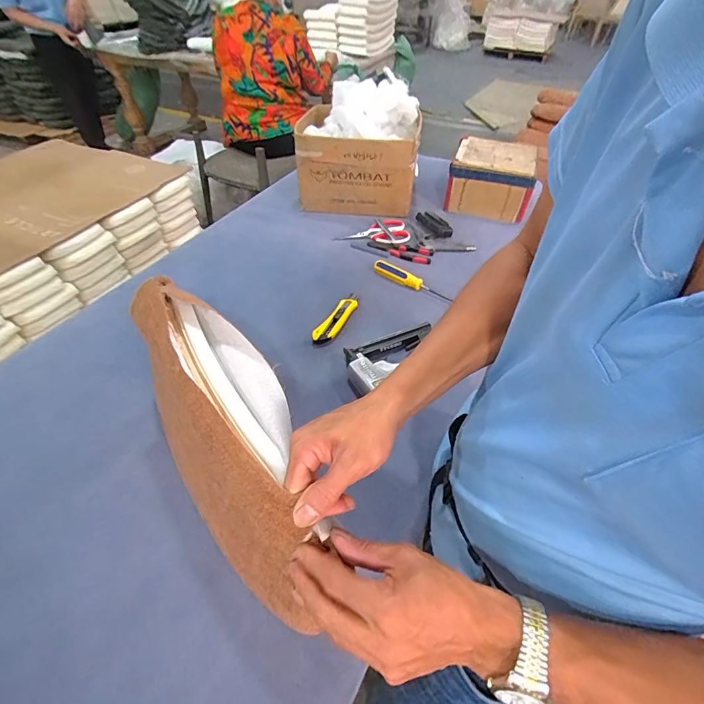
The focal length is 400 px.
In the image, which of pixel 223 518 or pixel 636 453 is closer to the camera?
pixel 636 453

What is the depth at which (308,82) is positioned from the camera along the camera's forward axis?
1948 mm

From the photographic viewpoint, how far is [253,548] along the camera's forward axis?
1.245 ft

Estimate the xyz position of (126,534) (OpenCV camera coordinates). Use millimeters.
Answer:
(-287, 233, 510)

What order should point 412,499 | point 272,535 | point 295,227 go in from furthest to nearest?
point 295,227 → point 412,499 → point 272,535

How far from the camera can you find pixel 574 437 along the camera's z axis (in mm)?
245

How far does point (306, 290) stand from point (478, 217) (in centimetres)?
53.8

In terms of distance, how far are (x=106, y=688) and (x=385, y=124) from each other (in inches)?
44.15

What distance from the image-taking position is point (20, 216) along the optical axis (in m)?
1.53

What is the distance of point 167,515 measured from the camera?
530 mm

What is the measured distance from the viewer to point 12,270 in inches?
50.54

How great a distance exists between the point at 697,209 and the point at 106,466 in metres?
0.68

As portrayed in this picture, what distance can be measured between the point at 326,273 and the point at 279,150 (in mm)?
1456

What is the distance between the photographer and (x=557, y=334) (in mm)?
267

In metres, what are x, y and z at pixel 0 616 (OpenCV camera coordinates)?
(-0.393, 0.295, 0.449)

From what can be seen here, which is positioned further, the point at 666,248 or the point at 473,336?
the point at 473,336

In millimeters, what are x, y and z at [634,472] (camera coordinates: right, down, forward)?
(142, 60, 201)

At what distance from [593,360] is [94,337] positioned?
2.746ft

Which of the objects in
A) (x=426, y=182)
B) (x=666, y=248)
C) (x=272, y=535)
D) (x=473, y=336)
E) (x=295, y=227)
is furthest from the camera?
(x=426, y=182)

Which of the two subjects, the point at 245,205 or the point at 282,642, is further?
the point at 245,205

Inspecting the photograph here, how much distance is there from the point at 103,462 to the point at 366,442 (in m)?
0.46

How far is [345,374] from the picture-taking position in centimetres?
69.5

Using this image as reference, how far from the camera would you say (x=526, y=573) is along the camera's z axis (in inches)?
12.87
